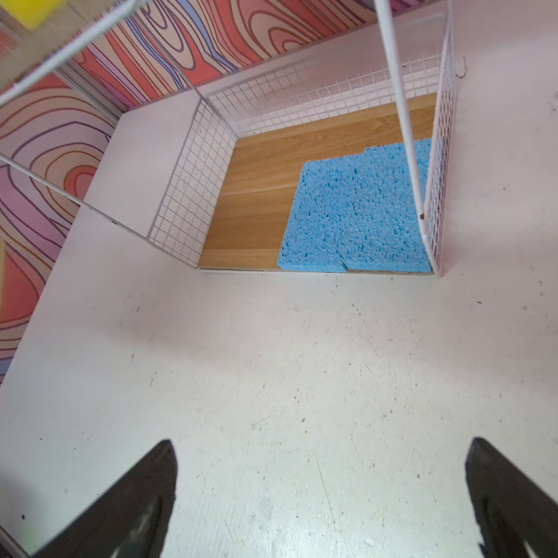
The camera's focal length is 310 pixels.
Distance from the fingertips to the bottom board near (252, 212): 33.2 cm.
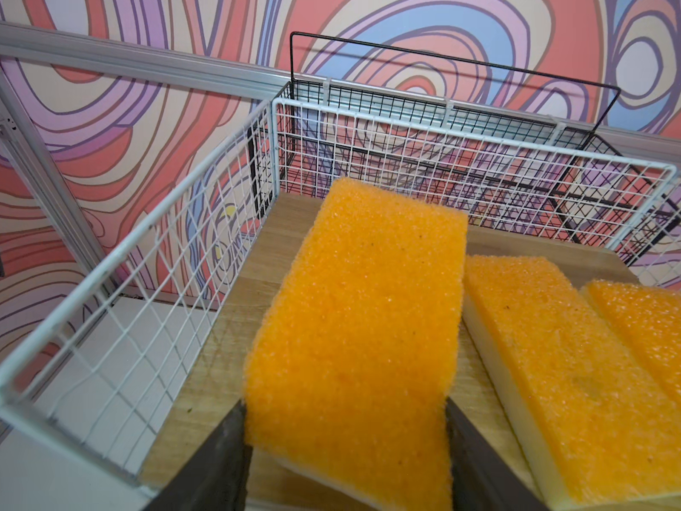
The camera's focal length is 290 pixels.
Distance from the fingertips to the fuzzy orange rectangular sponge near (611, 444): 10.6 cm.
